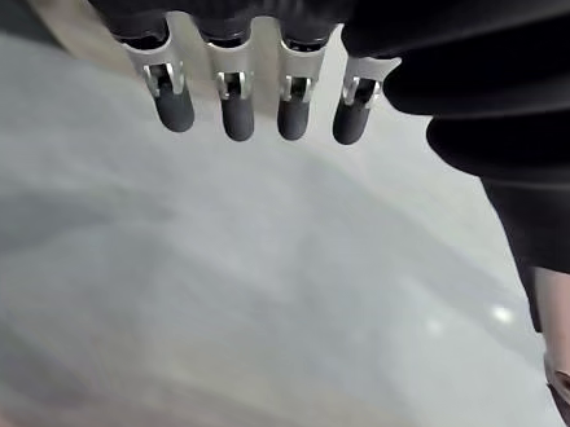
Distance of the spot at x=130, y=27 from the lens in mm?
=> approx. 96 mm
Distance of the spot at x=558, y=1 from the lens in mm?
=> approx. 45 mm
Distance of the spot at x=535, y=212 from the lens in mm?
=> approx. 68 mm
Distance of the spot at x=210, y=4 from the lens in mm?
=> approx. 77 mm
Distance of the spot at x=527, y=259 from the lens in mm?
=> approx. 81 mm
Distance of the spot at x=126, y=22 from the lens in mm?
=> approx. 92 mm
